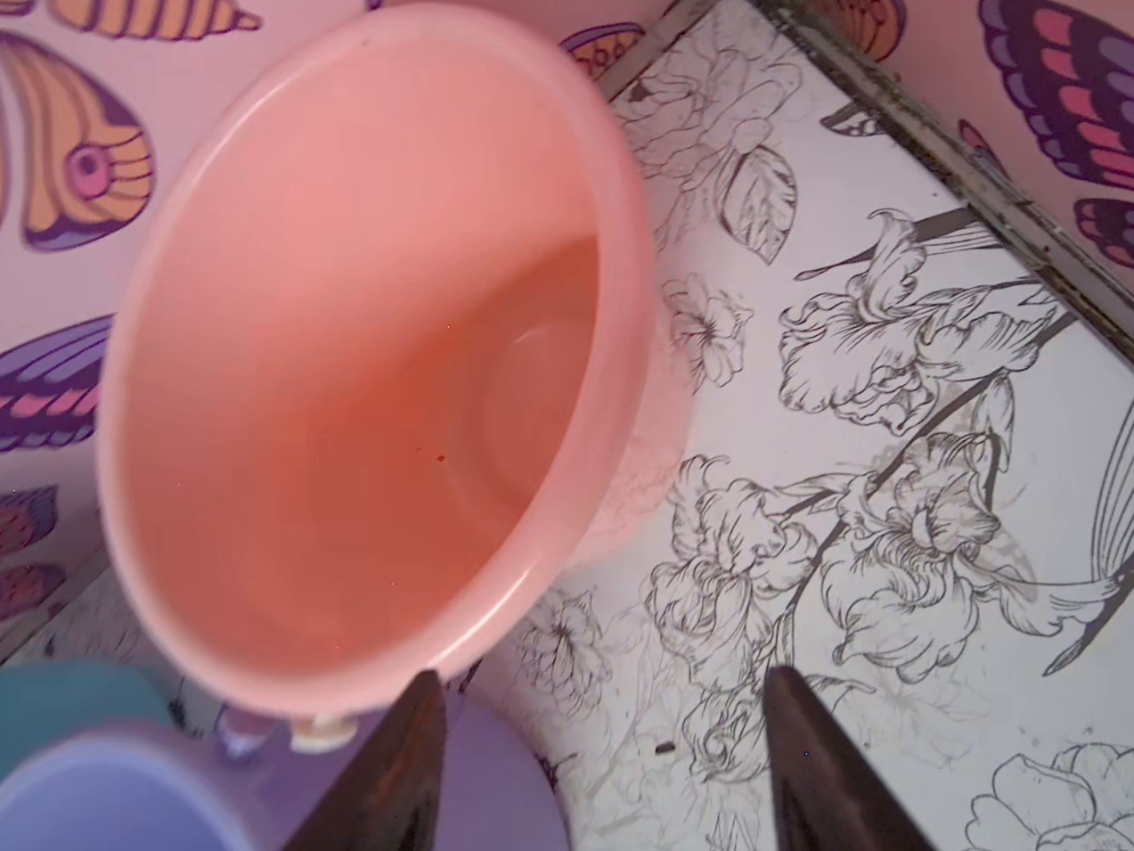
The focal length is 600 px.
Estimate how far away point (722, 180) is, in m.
0.350
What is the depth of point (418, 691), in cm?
8.2
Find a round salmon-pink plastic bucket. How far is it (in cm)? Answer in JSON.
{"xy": [356, 356], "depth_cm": 30.4}
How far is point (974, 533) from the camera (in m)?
0.269
